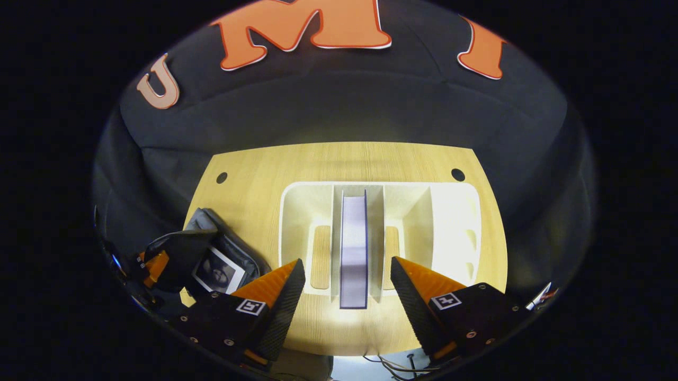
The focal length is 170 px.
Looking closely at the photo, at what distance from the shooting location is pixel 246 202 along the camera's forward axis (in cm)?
49.6

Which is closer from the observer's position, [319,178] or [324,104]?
[324,104]

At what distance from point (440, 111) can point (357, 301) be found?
517 millimetres

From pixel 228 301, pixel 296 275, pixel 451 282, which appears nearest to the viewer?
pixel 228 301

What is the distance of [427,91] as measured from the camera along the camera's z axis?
1.001ft

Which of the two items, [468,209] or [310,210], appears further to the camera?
[310,210]

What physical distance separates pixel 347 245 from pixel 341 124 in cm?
42.5

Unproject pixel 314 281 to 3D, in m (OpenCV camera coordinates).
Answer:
(-0.062, 0.235, 0.358)

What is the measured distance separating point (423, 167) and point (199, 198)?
0.86 metres

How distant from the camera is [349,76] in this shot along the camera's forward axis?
11.50 inches

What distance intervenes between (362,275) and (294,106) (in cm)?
46.0

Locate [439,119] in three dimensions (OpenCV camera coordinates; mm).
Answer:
(292, -253, 398)

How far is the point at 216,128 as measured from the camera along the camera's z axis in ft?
1.42

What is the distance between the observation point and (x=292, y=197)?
29.7cm

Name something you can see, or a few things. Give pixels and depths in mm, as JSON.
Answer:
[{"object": "bookshelf", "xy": [455, 222], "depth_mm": 251}, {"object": "wooden table", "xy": [328, 164], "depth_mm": 539}, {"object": "schoolbag", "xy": [233, 254], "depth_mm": 367}]

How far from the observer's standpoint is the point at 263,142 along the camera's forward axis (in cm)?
56.3

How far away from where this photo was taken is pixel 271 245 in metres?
0.42

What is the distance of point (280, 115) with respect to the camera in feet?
1.40
